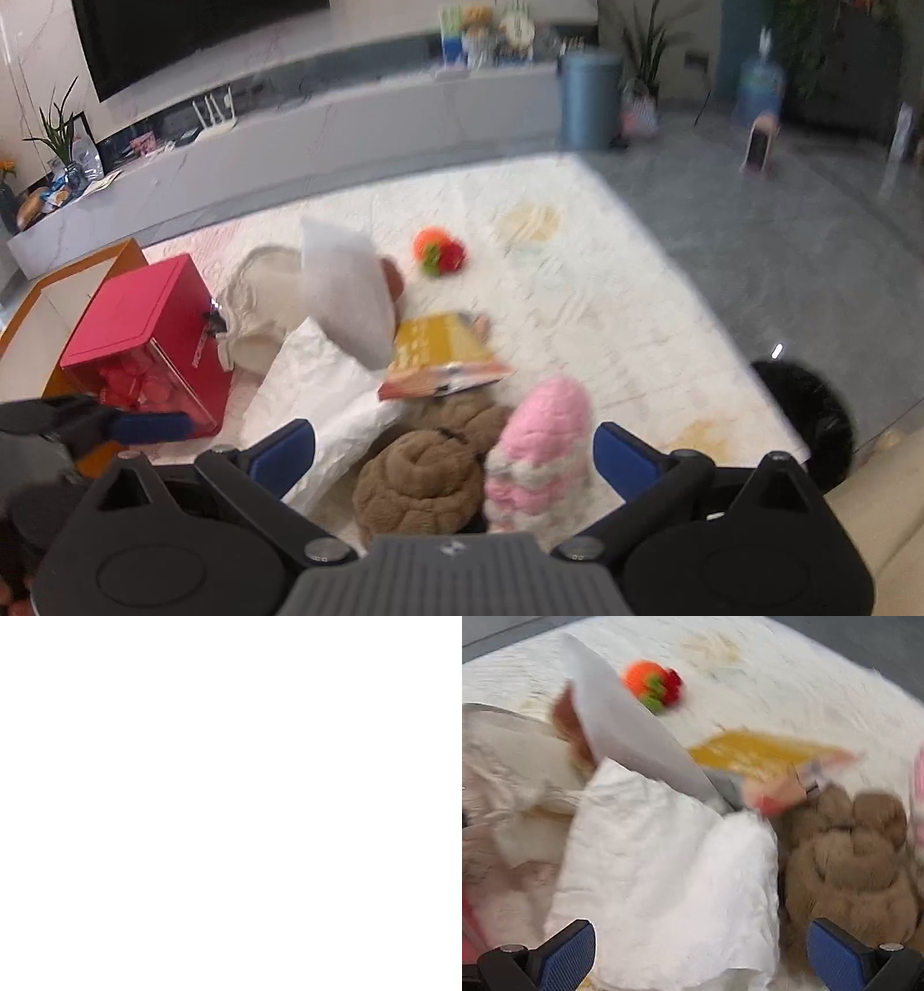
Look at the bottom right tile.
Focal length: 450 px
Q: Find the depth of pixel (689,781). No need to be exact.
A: 28 centimeters
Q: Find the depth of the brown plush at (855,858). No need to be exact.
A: 21 centimeters
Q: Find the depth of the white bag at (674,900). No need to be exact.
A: 23 centimeters
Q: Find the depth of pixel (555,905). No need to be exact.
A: 23 centimeters
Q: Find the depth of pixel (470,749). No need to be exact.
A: 23 centimeters
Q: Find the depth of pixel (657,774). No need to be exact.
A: 27 centimeters
